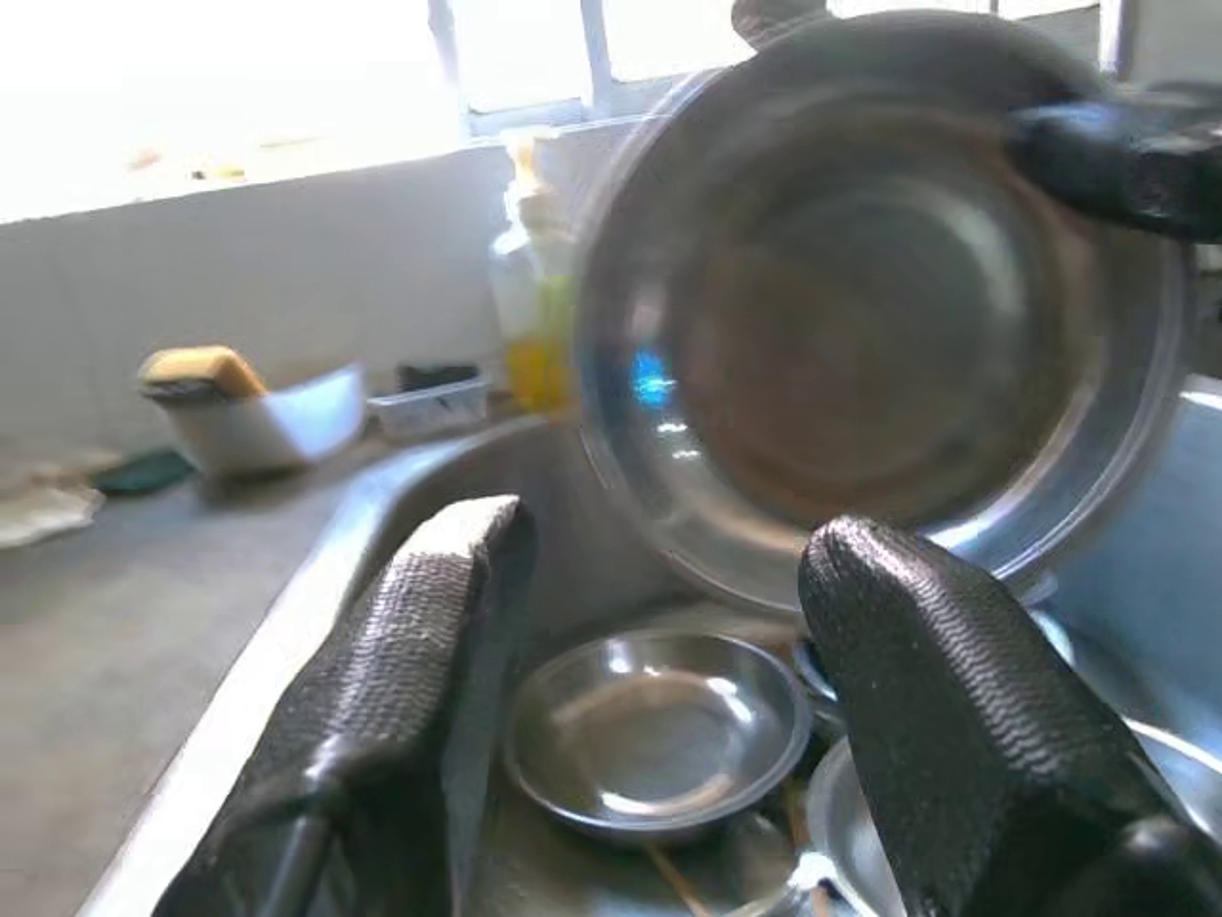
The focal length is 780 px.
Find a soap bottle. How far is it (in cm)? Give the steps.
Position in the image: (531, 253)
Endpoints: (532, 134), (532, 411)
Apparent span = 411 − 134 = 277 px
Real span ≈ 19.2 cm
Depth = focal length × real span / apparent span = 780 × 19.2 / 277 = 54.1 cm
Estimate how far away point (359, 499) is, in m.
0.450
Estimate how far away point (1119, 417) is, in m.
0.214
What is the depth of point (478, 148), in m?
0.577
